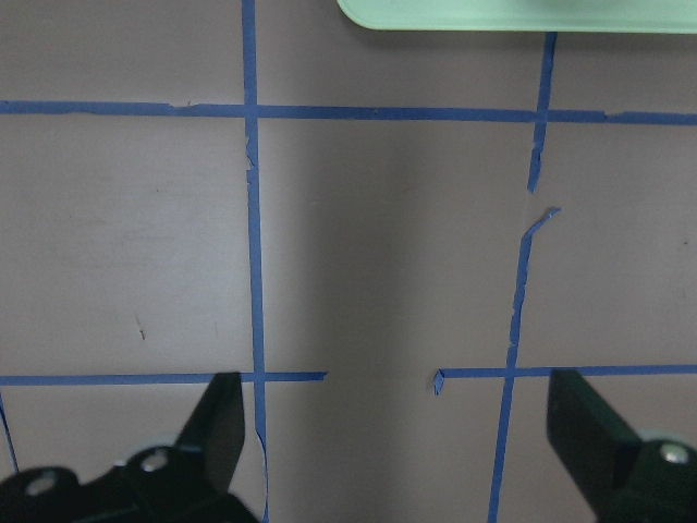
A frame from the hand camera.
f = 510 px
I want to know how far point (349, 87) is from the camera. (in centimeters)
40.5
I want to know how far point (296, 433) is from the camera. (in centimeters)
49.4
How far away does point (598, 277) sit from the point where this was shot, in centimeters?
46.8
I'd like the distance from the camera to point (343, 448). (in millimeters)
502
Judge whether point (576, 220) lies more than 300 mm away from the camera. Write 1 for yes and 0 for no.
1
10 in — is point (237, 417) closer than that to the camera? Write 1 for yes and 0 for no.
1
